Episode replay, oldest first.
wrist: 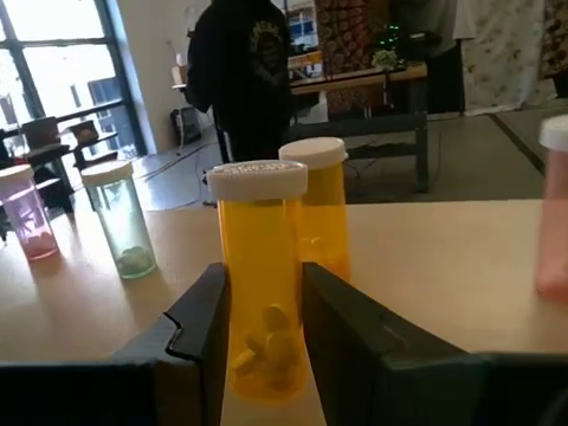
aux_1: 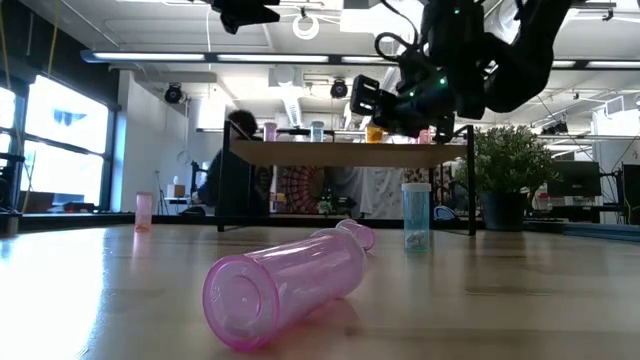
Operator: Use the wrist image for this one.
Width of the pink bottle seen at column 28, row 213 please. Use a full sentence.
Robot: The pink bottle seen at column 28, row 213 is approximately 2.3 centimetres in width.
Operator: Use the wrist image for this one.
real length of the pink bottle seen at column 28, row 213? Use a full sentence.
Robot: The longest measurement of the pink bottle seen at column 28, row 213 is around 6.6 centimetres.
